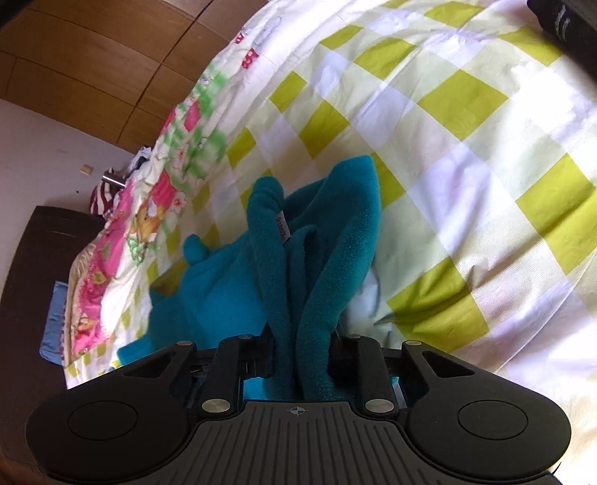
teal fleece garment position in the image: (298, 261)
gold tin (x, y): No gold tin in this image.
the spot at (359, 126) z distance from camera (centimetres): 23.6
shallower of the spot at (164, 111) and the spot at (464, 321): spot at (464, 321)
